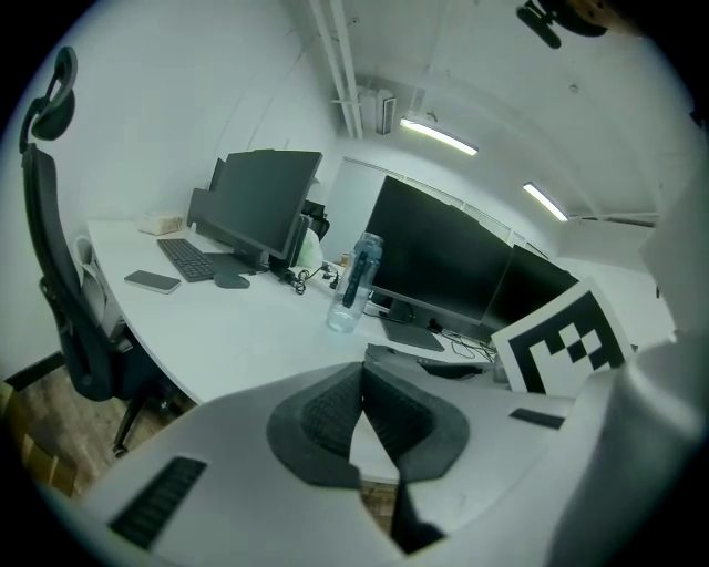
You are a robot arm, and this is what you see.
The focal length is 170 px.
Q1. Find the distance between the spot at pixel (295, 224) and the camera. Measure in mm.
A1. 437mm.

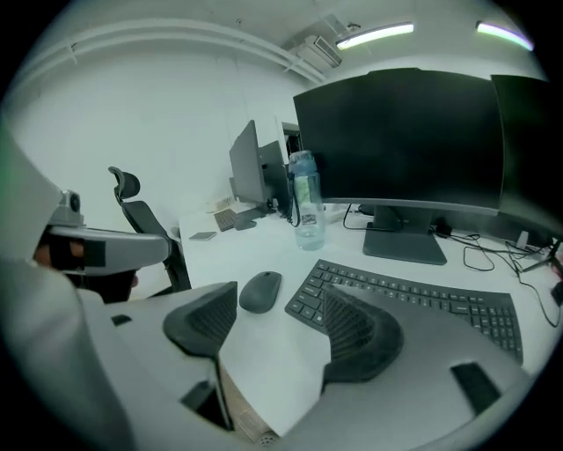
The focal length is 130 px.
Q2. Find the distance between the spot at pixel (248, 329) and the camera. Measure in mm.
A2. 179mm.

